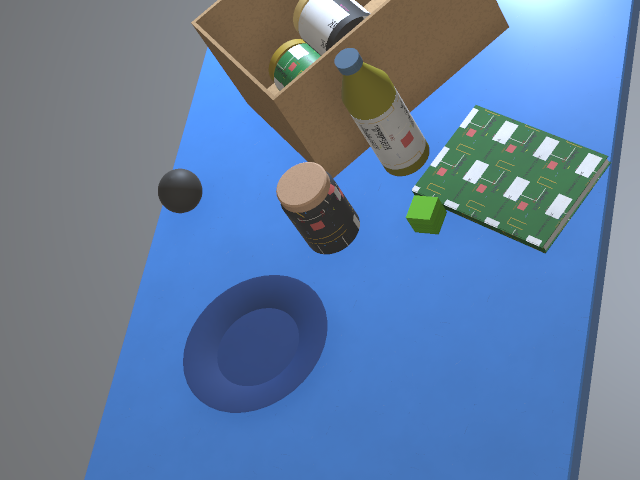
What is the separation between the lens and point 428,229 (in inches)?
83.12

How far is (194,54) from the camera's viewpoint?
3.655 m

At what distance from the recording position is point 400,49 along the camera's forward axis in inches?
85.36

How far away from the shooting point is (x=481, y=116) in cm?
217.0

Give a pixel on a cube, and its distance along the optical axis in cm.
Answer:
(426,214), 209.6 cm

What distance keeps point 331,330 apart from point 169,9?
1.796 metres

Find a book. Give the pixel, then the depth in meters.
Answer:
[512, 177], 2.099 meters

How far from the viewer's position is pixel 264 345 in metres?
2.120

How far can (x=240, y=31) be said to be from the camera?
7.473 ft

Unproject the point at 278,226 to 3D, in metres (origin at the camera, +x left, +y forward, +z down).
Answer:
(0.051, 2.220, -0.017)

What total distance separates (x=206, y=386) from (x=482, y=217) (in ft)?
1.244

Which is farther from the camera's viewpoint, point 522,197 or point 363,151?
point 363,151

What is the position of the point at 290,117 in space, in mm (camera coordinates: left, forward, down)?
(35, 2131, -145)

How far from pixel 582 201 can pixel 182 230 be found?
52.7 cm

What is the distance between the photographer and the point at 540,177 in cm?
208.3

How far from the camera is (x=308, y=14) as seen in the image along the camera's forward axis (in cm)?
223.5

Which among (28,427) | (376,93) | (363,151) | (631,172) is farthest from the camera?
(28,427)

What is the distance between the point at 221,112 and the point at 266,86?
0.070 metres

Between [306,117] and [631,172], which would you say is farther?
[631,172]
